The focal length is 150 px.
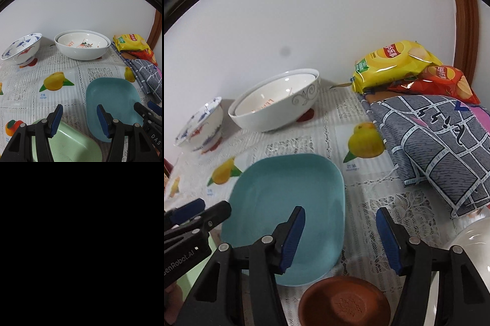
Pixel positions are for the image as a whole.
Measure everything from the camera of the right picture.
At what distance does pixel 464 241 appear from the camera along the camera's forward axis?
64mm

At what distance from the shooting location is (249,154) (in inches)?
9.46

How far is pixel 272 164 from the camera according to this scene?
189 millimetres

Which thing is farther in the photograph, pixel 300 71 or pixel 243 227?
pixel 300 71

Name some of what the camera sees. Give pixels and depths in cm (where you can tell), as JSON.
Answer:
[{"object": "white bowl", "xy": [487, 263]}, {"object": "folded cloth", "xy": [450, 145]}, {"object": "brown dish", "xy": [344, 301], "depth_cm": 9.2}]

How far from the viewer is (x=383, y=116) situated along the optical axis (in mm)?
177

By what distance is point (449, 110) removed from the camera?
165 mm

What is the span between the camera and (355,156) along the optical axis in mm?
200

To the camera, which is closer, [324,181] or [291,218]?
[291,218]

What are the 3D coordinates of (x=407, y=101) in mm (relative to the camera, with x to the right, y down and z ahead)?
(116, -93, 193)

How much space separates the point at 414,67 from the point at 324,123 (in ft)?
0.646

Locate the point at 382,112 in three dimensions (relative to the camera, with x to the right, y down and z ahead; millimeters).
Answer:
(69, -66, 181)

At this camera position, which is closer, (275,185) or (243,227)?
(243,227)

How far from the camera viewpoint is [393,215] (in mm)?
141

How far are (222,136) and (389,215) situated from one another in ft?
1.343

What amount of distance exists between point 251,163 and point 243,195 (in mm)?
68

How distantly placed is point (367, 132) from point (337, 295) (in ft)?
0.673

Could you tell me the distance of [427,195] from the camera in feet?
0.463
